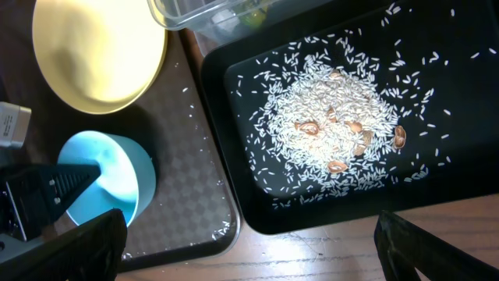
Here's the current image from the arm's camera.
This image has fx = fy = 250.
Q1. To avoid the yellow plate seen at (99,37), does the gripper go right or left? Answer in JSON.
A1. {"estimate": "right"}

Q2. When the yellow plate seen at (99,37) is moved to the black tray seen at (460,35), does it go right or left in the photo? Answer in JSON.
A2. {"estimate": "right"}

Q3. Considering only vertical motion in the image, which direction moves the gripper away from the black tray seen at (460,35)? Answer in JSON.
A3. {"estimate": "down"}

